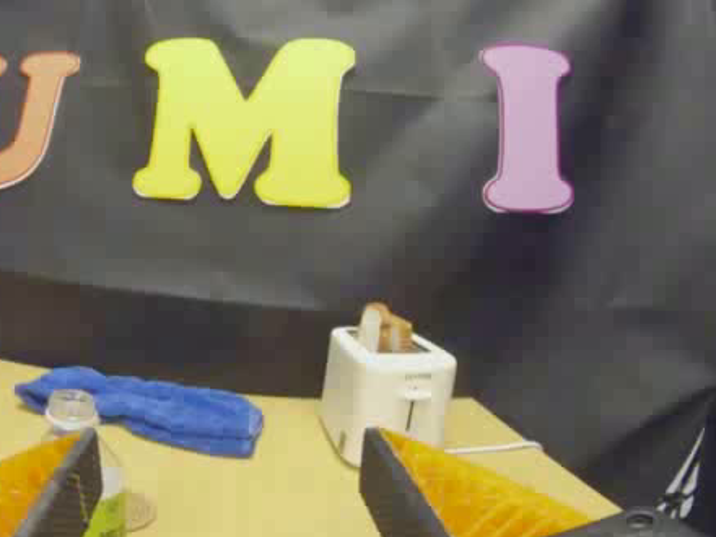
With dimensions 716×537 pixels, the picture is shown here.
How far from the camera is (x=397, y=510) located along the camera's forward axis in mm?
118

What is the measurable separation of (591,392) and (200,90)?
0.872 m

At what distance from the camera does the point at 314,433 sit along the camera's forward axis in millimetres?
708

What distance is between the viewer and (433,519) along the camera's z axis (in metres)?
0.103

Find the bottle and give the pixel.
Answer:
(104, 523)

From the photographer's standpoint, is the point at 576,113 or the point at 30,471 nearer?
the point at 30,471

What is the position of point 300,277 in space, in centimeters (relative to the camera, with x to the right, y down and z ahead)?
(-8.8, 1.6, 79.5)

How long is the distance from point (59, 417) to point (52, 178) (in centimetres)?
71.6

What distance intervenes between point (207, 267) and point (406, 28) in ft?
1.834

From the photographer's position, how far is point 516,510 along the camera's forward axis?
0.105 m

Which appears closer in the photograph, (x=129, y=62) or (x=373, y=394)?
(x=373, y=394)

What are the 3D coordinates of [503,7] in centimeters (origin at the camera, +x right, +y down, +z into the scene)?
(28.3, -50.0, 78.7)

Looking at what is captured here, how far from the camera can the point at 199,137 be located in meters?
0.787

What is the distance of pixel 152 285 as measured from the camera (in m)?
0.789

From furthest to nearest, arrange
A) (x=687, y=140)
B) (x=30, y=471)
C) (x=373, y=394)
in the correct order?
1. (x=687, y=140)
2. (x=373, y=394)
3. (x=30, y=471)

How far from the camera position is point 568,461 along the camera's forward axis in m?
0.800

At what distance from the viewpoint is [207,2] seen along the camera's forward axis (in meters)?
0.780

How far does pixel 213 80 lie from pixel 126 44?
0.207 meters
